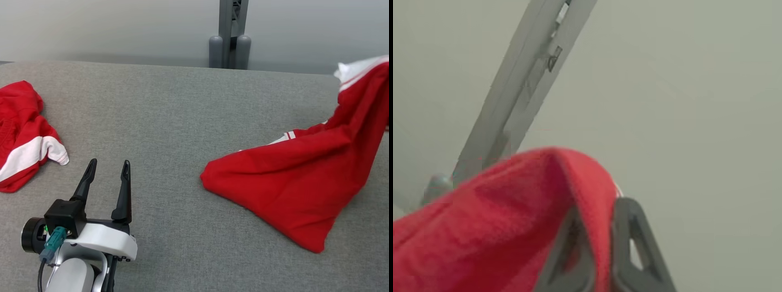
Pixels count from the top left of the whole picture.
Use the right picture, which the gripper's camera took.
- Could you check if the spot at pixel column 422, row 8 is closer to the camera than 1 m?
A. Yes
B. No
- A.
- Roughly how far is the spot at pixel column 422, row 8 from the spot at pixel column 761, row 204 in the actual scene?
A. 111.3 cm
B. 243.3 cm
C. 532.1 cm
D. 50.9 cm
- D.
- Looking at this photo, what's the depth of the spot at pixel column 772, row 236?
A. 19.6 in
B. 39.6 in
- A.
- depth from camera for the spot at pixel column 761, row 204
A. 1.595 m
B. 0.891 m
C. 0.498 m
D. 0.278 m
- C.
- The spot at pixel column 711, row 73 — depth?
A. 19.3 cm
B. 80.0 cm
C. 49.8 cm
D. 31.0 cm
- C.
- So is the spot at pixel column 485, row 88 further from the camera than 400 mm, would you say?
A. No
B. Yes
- B.
